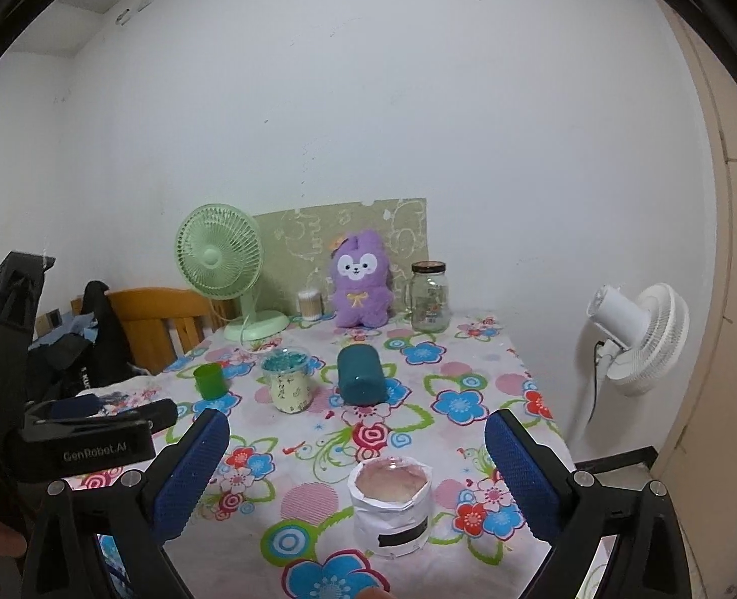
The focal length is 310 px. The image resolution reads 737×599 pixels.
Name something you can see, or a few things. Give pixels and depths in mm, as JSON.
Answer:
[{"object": "white paper-wrapped cup", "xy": [391, 504], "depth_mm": 175}]

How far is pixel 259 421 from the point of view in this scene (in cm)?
39.1

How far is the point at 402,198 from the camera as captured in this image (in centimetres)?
72.5

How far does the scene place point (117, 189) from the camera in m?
0.82

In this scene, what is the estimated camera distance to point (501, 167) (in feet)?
2.19

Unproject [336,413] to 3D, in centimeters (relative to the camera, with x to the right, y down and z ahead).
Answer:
(-4.4, 15.6, 40.5)

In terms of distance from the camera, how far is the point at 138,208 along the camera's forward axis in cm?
83.0

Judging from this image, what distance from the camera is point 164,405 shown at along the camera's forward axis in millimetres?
162

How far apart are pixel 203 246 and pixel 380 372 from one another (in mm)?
464

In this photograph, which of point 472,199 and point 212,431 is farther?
point 472,199

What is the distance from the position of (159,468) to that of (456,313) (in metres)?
0.75

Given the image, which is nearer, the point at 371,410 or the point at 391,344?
the point at 371,410

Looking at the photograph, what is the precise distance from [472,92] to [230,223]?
2.165 feet

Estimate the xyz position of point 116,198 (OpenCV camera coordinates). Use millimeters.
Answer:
(-930, -404, 829)

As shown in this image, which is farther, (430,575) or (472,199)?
(472,199)

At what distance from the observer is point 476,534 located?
0.657 ft

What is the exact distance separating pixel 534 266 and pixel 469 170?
0.954 ft

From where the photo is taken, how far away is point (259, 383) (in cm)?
49.3
